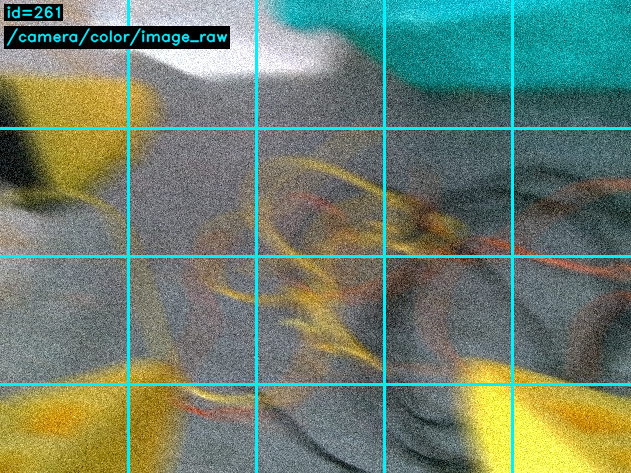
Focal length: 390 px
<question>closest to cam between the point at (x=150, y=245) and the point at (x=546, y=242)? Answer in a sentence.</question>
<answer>The point at (x=546, y=242) is nearer the lens.</answer>
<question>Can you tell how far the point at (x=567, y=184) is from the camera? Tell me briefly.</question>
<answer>19.6 centimetres.</answer>
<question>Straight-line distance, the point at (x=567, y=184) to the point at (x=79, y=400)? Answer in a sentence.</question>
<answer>They're about 21.9 centimetres apart.</answer>
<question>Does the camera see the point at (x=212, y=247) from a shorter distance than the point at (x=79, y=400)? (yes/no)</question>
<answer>no</answer>
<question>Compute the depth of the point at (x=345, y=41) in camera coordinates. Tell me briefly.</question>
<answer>32.6 centimetres, roughly.</answer>
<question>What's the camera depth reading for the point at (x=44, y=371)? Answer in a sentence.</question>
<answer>The depth is 42.0 centimetres.</answer>
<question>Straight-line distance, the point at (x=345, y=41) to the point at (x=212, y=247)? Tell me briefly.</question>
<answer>Somewhere around 20.9 centimetres.</answer>
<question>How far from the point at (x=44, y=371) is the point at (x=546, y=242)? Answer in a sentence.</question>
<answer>They're about 49.7 centimetres apart.</answer>
